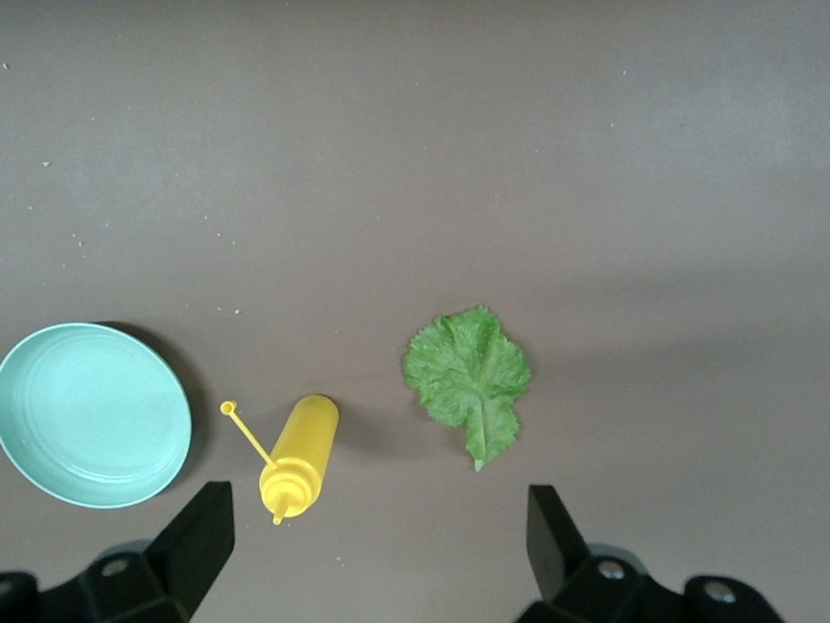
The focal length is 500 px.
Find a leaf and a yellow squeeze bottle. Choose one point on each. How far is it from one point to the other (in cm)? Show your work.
Leaf: pixel (468, 373), depth: about 50.0 cm
Yellow squeeze bottle: pixel (292, 476), depth: about 37.4 cm
Difference in the image plane: about 15.7 cm
Depth difference = 50.0 - 37.4 = 12.6 cm
Total distance = sqrt(difference in the image plane^2 + depth difference^2) = sqrt(15.7^2 + 12.6^2) = 20.1 cm
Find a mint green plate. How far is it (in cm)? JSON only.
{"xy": [94, 408], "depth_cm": 51.8}
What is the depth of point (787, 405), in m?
0.514
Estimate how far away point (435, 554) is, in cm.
55.5
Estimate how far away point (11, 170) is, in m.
0.475
